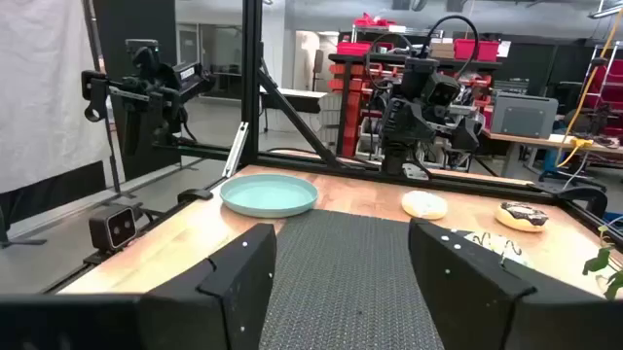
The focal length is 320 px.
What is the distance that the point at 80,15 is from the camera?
2.11 meters

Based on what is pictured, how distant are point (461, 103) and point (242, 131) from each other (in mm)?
1793

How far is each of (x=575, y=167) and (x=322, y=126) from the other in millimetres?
2466

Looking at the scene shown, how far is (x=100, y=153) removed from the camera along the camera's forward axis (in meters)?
2.35

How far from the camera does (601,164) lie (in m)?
3.95

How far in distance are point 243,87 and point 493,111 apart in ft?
6.38

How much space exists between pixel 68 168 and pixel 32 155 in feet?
0.79

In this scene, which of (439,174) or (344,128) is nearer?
(439,174)

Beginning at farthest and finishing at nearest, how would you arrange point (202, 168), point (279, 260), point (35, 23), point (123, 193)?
point (202, 168) → point (123, 193) → point (35, 23) → point (279, 260)

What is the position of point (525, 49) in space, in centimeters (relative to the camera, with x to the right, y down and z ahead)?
(268.2, -162.0, 394.1)

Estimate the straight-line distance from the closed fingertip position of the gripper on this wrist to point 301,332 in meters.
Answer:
0.23

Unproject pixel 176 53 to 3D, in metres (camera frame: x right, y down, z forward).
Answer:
(-1.282, -1.161, 2.950)

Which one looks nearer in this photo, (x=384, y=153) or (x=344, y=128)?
(x=384, y=153)

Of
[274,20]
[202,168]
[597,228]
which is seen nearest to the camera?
[597,228]

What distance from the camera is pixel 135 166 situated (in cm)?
284.9

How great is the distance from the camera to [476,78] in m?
2.04

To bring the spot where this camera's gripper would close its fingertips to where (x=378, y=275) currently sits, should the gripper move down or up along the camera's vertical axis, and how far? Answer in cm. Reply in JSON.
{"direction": "down", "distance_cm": 10.6}

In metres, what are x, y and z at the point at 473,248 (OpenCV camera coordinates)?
(0.042, 0.018, 0.081)

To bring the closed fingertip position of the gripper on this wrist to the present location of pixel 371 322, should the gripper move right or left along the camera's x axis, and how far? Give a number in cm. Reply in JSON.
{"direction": "right", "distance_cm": 4.9}

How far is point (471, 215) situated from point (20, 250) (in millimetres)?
2312

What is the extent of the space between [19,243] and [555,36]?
18.425 ft

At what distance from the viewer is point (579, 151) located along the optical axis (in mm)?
2054

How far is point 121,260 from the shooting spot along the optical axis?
1.273 feet

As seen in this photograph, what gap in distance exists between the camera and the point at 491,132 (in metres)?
2.09

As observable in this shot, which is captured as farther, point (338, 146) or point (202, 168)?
point (202, 168)

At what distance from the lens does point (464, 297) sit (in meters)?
0.07

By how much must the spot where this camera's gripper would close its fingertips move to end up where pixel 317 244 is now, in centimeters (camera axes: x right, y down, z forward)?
(-0.3, 8.0, 35.0)
